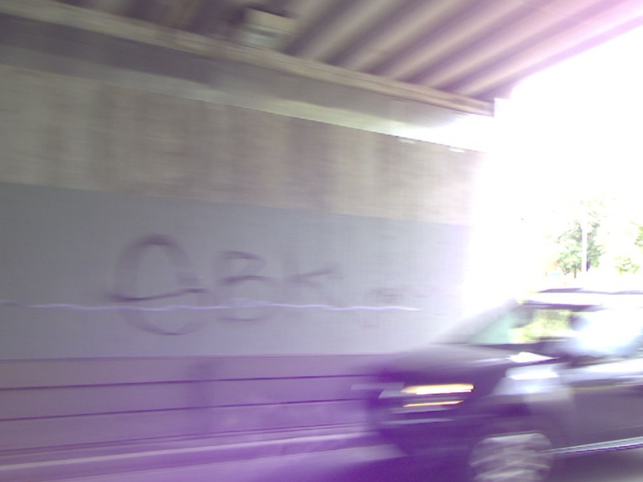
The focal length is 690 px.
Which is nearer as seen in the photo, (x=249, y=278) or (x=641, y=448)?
(x=641, y=448)

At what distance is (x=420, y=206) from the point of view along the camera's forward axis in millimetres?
10759

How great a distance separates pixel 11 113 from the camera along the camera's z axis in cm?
869

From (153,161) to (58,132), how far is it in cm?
109

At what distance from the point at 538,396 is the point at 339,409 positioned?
9.22 ft

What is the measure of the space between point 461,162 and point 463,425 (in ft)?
21.7

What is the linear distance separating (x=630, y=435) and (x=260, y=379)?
3630 millimetres

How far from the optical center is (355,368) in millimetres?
7484

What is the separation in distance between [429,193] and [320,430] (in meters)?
4.88

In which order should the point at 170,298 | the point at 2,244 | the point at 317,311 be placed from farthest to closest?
the point at 317,311
the point at 170,298
the point at 2,244

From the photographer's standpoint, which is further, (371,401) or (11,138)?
(11,138)

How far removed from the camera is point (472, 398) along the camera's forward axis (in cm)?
527

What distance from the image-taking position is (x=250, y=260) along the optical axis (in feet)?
31.6

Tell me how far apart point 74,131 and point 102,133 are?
31 centimetres

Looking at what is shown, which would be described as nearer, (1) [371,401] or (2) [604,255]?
(1) [371,401]

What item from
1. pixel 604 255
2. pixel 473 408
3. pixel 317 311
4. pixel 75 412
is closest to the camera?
pixel 473 408

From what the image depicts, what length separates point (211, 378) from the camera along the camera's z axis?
6878 mm

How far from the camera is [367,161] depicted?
34.3 feet

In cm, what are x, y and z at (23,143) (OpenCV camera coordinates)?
(-336, -104, 866)

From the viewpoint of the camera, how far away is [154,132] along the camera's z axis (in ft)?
30.3

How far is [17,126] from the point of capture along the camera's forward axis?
8.66 metres

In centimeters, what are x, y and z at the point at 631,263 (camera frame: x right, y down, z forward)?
(2841, 189, 5961)

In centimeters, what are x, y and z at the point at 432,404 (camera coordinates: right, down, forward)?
(93, 132, 559)
